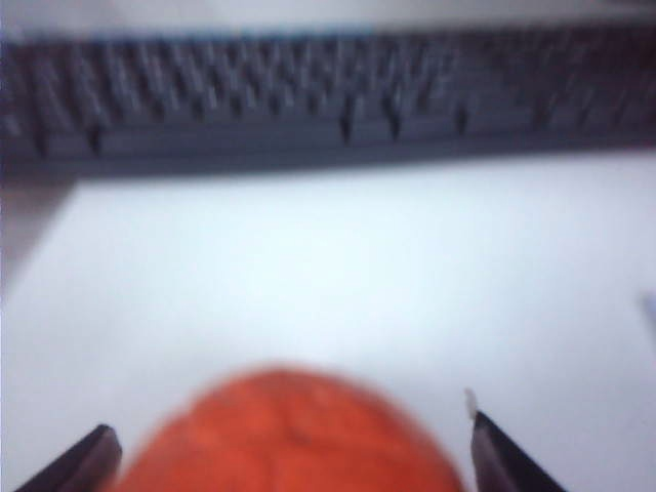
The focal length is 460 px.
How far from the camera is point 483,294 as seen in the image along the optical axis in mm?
180

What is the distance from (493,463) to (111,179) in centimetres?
20.2

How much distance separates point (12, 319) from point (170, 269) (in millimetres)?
56

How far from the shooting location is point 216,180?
8.86 inches

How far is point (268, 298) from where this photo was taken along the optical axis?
0.576 feet

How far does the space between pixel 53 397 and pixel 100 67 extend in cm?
19.4

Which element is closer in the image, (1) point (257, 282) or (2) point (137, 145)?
(1) point (257, 282)

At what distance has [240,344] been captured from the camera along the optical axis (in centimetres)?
16.1

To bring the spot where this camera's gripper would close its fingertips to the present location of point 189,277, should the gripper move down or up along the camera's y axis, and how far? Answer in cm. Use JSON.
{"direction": "up", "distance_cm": 2.6}

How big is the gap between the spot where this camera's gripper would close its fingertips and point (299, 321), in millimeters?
75

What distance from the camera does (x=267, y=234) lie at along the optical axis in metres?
0.200

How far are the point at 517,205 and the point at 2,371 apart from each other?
0.213 meters

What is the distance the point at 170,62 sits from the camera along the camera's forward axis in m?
0.269

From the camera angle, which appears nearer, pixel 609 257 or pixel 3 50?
pixel 609 257

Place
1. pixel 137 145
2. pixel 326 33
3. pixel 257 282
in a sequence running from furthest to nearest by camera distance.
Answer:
pixel 326 33 > pixel 137 145 > pixel 257 282

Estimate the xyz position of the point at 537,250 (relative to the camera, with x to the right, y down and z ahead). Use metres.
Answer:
(0.085, 0.001, 0.198)

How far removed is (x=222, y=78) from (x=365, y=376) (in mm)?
184

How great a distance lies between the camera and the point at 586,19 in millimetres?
361

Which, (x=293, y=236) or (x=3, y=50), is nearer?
(x=293, y=236)

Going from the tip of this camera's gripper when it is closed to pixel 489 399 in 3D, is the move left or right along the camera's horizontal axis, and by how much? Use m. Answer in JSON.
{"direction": "right", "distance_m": 0.058}

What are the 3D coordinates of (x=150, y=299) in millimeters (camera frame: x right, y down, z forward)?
(-70, 20, 174)

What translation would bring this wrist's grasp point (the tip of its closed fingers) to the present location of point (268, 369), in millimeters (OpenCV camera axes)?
(-14, 3, 60)

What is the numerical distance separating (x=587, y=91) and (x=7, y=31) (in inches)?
18.31

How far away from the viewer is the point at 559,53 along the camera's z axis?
11.16 inches

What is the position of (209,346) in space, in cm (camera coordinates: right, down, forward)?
(-4.4, 3.4, 16.0)

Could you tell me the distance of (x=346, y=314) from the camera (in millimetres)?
172

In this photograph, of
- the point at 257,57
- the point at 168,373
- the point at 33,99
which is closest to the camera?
the point at 168,373
